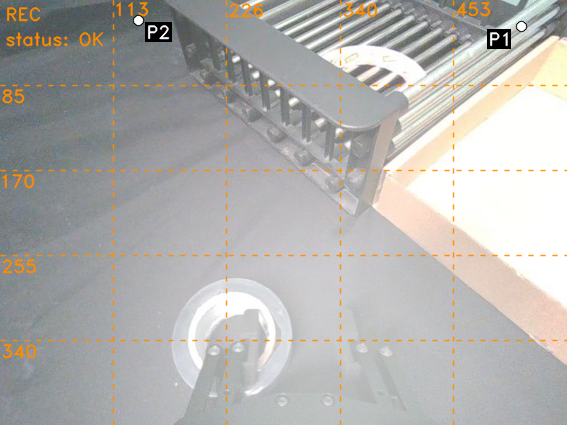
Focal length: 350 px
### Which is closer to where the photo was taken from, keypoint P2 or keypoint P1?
Keypoint P1, it seems.

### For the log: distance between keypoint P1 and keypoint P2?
It's about 37.3 cm.

